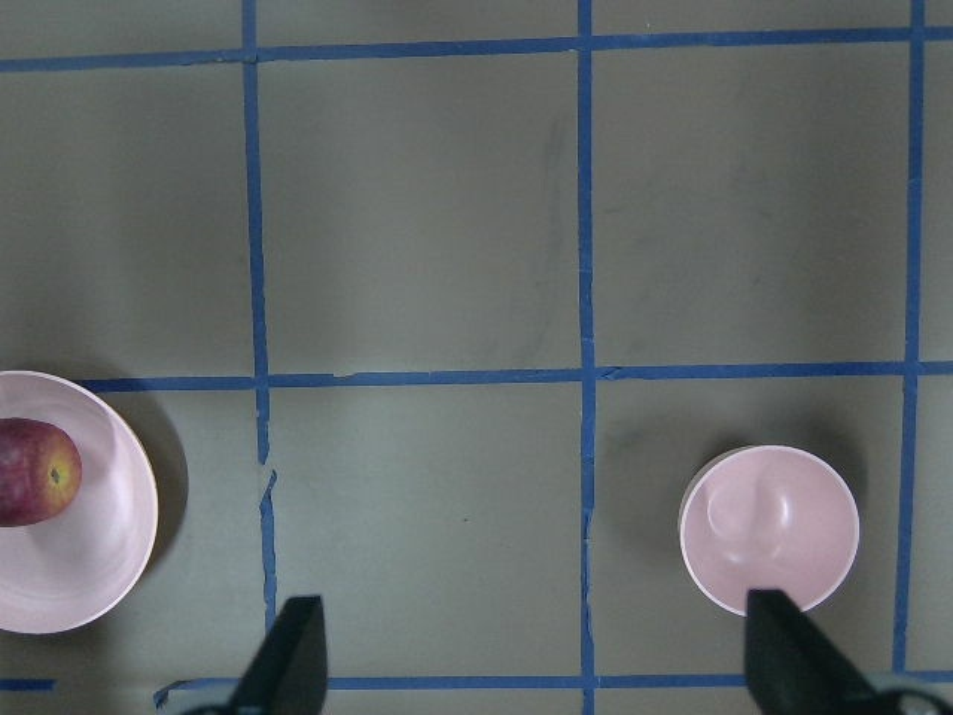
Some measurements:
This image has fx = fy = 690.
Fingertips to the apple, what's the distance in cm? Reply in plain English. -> Around 43 cm to the apple.
